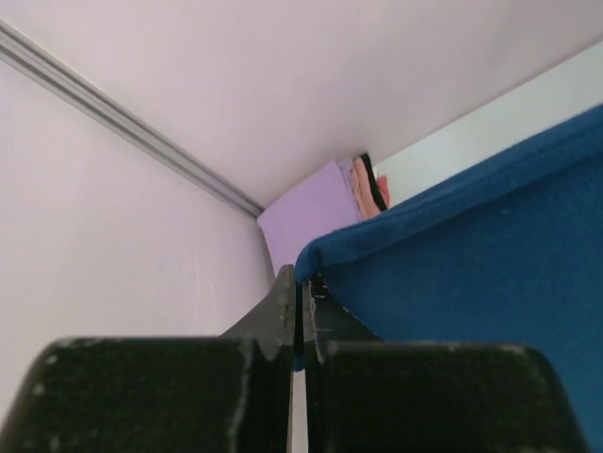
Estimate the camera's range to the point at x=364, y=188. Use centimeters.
Estimated at 69.2 cm.

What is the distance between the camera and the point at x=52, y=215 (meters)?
Roughly 0.428 m from the viewpoint.

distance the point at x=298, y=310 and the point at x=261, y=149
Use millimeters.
Approximately 627 mm.

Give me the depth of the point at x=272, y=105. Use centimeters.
Roughly 61.9 cm.

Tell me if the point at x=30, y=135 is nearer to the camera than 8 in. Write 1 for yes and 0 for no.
0

